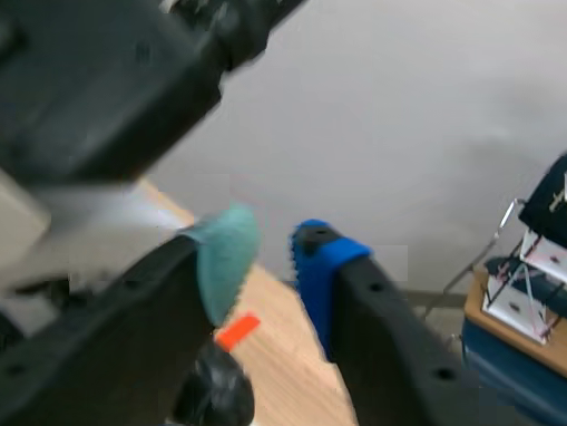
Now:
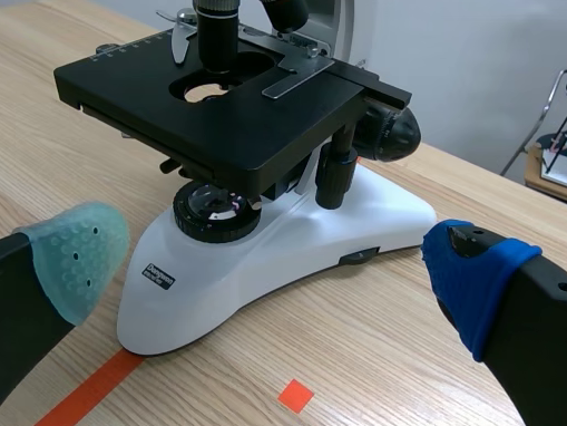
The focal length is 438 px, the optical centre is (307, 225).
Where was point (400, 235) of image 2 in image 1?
out of view
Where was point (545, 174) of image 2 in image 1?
[486, 308]
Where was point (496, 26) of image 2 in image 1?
[457, 142]
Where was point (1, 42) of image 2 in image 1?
out of view
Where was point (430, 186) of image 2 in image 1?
[313, 387]
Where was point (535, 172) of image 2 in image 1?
[476, 303]
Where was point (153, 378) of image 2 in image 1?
out of view
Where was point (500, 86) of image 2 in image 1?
[457, 198]
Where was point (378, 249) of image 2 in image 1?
out of view
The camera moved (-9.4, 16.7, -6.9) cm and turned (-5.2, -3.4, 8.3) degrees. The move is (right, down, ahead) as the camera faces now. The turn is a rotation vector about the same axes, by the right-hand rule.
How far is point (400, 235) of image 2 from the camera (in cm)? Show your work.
In image 1: out of view, so can't triangulate
Depth ≈ 40.1 cm
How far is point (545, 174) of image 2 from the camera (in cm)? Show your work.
In image 1: (486, 308)
Lens distortion: small
Without the rotation = (486, 308) rotated by (5.2, 3.4, -8.3) degrees = (522, 240)
Disparity in y = 240 − 174 = 66 px
Pixels from centre = 240 − 225 = 15 px
Depth = (focal length × move down − pixels from centre × move ahead) / disparity = (438 × 16.7 − 15 × (-6.9)) / 66 = (7314.6 − (-103.5)) / 66 = 7418.1 / 66 = 112.4 cm
